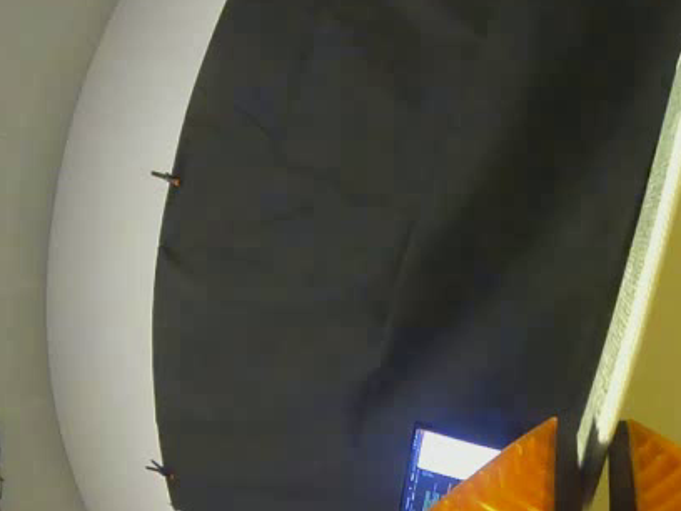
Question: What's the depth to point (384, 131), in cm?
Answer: ~117.5 cm

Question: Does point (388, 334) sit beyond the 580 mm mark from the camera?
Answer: yes

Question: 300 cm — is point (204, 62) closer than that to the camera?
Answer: yes

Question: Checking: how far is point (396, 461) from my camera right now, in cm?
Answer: ~119.4 cm

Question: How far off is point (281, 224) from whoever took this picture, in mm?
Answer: ~1337 mm

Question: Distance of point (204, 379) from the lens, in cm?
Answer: ~151.0 cm

